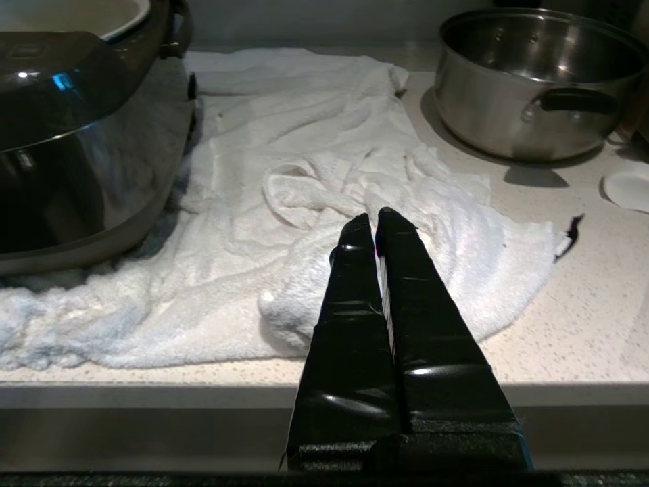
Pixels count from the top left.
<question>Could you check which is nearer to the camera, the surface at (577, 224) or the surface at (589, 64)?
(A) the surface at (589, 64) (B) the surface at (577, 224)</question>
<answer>(B) the surface at (577, 224)</answer>
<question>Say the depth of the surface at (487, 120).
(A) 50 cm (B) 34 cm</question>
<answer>(A) 50 cm</answer>
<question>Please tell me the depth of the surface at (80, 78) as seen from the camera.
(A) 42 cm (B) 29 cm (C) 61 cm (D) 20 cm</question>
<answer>(B) 29 cm</answer>
